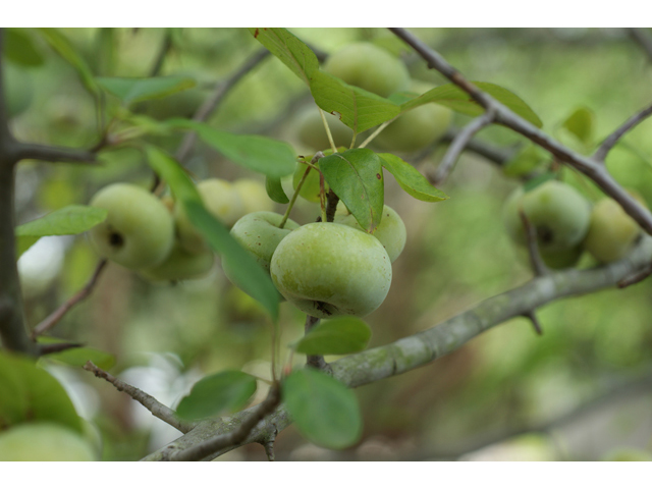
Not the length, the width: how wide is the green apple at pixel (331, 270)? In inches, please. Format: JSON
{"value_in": 1.8}
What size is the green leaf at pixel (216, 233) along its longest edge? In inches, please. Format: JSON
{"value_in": 2.6}
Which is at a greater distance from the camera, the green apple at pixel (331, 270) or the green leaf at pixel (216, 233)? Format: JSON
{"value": "green apple"}
